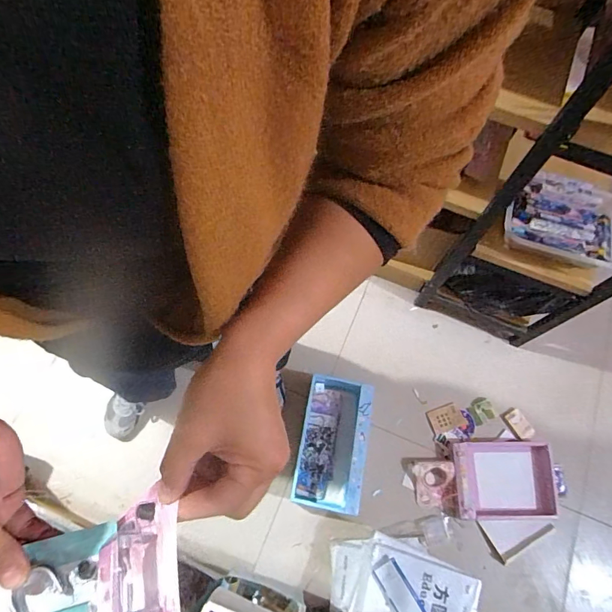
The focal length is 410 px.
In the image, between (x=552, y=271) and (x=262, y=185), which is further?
(x=552, y=271)

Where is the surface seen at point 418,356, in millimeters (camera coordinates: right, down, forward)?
(339, 158, 1234)

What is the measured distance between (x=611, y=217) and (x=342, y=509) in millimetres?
936

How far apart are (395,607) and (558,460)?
1.955 feet

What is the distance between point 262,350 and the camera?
10.57 inches

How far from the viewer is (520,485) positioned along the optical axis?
1.078 m

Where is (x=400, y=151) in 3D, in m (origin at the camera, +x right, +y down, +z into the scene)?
(0.062, -0.101, 0.275)

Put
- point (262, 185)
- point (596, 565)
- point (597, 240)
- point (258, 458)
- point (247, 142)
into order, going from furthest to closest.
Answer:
point (596, 565) > point (597, 240) > point (258, 458) > point (262, 185) > point (247, 142)

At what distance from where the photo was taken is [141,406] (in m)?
1.073

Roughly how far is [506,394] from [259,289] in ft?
3.665

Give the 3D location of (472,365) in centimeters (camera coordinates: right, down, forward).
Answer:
(49.1, 18.1, 120.6)

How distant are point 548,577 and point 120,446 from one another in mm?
1179

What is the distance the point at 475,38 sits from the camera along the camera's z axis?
201mm

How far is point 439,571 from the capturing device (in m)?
0.922

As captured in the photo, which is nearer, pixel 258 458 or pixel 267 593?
pixel 258 458

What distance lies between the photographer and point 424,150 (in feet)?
0.903

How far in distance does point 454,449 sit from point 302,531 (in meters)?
0.470

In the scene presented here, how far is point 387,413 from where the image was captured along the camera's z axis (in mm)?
1170

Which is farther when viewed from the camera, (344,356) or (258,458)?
(344,356)

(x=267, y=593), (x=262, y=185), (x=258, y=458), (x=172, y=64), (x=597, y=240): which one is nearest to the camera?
(x=172, y=64)

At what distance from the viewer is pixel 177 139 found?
6.77 inches

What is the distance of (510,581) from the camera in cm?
102.1

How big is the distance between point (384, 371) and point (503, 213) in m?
0.545
